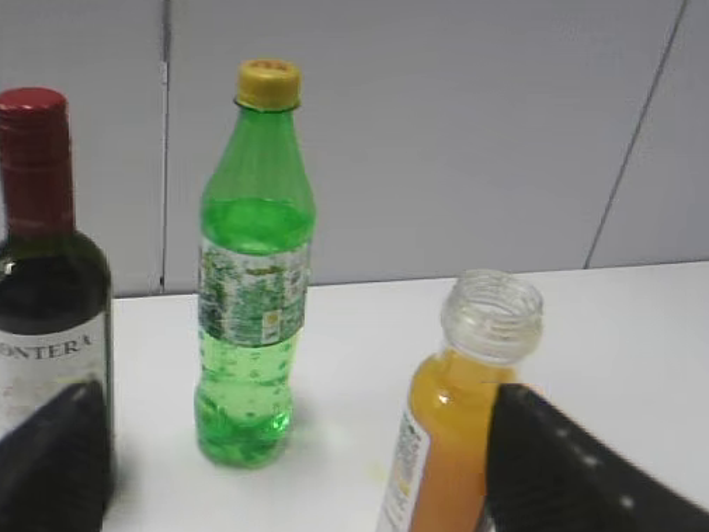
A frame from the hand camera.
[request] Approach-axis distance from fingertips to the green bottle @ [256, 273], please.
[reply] Approximately 23.2 centimetres.
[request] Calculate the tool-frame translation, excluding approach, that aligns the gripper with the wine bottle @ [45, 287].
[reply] Left by 11.6 centimetres / down by 5.7 centimetres.
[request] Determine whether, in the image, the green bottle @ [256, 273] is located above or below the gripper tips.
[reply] Above.
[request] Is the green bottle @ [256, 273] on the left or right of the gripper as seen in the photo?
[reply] Left.
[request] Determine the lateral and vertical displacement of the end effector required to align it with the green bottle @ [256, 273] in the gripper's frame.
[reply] Left by 1.9 centimetres / down by 6.4 centimetres.
